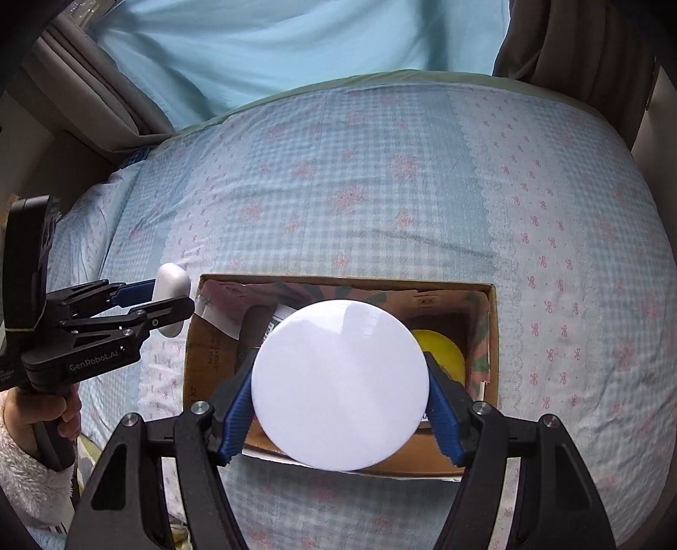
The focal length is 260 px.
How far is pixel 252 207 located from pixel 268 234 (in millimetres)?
74

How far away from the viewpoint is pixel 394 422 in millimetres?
81

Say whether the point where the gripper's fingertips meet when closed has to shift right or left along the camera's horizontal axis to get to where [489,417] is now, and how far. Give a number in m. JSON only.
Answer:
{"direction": "right", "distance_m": 0.048}

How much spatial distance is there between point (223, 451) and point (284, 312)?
21.0 centimetres

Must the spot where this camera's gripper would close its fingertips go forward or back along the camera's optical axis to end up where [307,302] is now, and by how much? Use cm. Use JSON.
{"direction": "forward", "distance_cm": 17.4}

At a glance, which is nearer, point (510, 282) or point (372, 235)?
point (510, 282)

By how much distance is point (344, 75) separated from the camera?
62.4cm

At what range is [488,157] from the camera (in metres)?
0.323

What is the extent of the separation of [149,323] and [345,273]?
242mm

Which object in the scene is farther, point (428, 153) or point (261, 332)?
point (428, 153)

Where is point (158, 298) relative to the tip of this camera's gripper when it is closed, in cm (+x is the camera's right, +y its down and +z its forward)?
(-15.0, -3.0, 4.8)

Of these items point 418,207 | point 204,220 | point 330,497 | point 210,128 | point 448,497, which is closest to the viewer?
point 448,497

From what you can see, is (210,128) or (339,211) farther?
(210,128)

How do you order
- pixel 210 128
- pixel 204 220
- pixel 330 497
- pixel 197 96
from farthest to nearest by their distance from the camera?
pixel 197 96
pixel 210 128
pixel 204 220
pixel 330 497

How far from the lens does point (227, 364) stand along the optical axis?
0.309m

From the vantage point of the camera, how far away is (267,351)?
0.321ft

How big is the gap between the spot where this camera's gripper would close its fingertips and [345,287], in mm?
114

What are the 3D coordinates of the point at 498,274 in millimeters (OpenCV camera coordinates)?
(198, -19, 278)

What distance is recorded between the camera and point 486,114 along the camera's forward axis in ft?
1.132

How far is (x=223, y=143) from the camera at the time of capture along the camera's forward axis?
1.698ft

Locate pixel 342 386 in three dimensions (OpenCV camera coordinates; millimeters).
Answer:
(1, 34, 89)

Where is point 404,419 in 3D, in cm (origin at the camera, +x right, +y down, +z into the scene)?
(2.3, 4.6, 8.1)

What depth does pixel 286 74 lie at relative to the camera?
2.070ft

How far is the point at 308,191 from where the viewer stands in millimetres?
389

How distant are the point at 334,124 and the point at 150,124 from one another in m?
0.874

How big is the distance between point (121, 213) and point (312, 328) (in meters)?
0.915

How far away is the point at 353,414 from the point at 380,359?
0.074 feet
